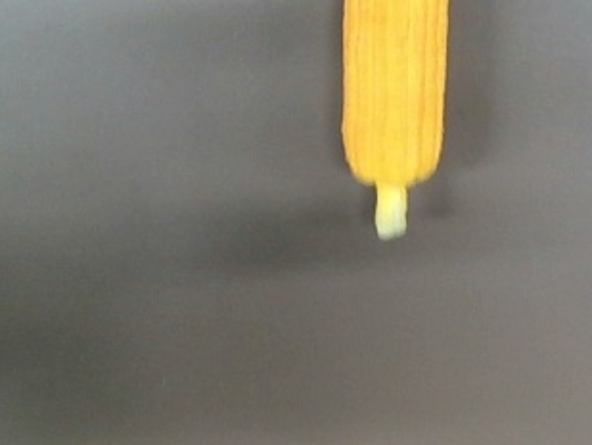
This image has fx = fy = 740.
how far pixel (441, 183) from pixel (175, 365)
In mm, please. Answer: 206 millimetres
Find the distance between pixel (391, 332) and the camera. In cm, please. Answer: 43.2 centimetres
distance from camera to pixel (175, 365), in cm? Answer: 47.7 centimetres
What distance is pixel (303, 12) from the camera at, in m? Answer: 0.382 metres
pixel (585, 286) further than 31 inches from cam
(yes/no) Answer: No
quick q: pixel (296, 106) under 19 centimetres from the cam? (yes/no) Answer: No
